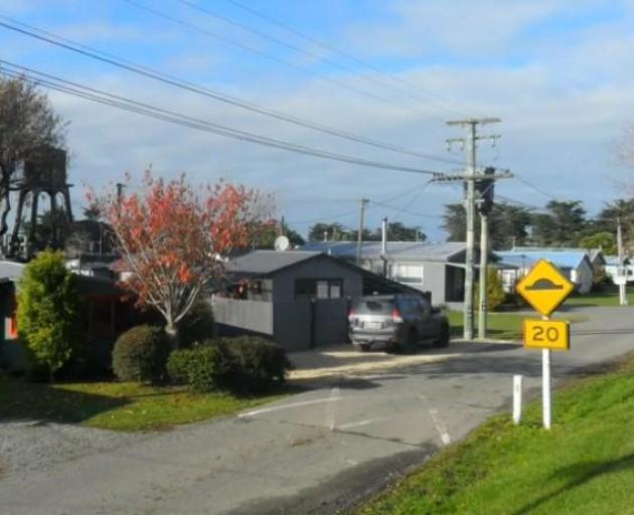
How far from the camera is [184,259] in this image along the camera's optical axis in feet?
58.4

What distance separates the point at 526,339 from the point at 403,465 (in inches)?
123

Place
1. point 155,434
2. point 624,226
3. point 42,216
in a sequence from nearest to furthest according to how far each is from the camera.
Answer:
point 155,434, point 42,216, point 624,226

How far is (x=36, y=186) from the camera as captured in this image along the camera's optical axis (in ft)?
109

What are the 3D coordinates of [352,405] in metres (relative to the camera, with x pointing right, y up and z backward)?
(0.59, -2.46, -15.79)

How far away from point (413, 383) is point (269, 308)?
784 centimetres

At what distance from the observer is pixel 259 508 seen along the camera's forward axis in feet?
30.0

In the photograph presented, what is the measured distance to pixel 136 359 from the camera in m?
17.8

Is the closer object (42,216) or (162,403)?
(162,403)

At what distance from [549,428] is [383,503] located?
4.64 metres

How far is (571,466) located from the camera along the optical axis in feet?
32.3

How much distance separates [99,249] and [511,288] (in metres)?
29.6

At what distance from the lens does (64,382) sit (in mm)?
18828

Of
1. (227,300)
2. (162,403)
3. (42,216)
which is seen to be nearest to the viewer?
(162,403)

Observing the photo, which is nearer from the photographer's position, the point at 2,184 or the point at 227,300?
the point at 227,300

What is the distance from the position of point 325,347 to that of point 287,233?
163 ft

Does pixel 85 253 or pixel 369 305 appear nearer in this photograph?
pixel 369 305

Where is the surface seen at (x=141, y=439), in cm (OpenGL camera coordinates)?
(-233, -241, -1261)

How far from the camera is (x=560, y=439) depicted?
12102 mm

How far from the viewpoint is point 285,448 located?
12.2 m

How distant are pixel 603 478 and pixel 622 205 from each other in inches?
1494

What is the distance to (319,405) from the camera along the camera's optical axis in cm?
1566

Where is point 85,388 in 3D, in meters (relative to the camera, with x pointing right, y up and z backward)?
(-4.32, -2.45, -17.73)
